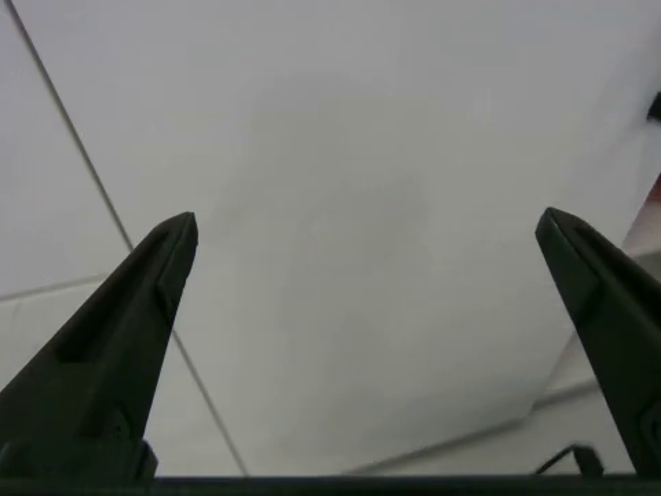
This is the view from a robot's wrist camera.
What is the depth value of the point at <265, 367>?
About 12.0 inches

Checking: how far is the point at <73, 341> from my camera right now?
About 3.2 inches

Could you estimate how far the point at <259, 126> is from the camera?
About 7.1 inches

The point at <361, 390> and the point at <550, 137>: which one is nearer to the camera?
The point at <550, 137>

